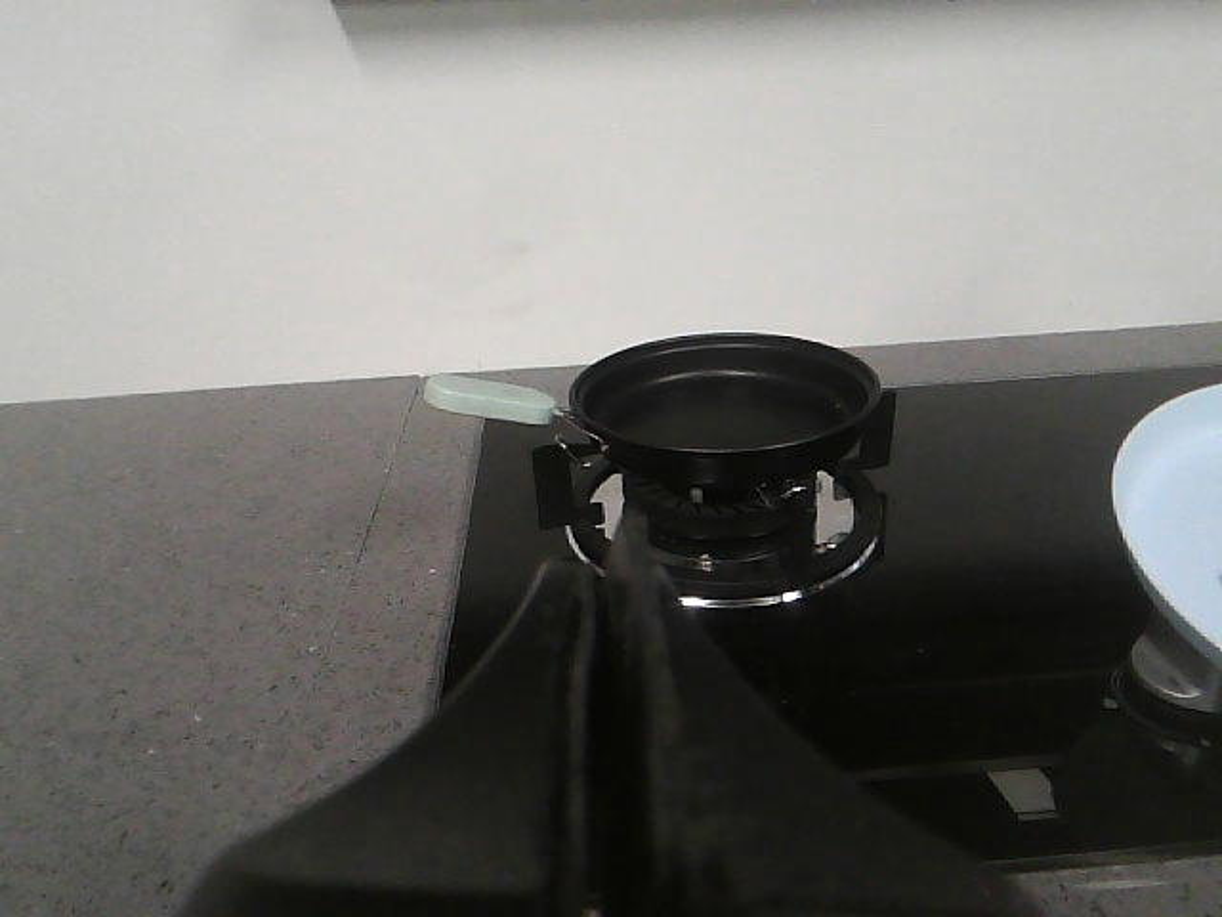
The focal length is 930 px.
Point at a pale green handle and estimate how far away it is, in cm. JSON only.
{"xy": [485, 400], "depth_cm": 44.2}
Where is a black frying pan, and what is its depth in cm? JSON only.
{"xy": [722, 411], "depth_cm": 54.2}
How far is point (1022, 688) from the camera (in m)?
0.403
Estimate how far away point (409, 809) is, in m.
0.063
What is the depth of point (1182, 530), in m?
0.389
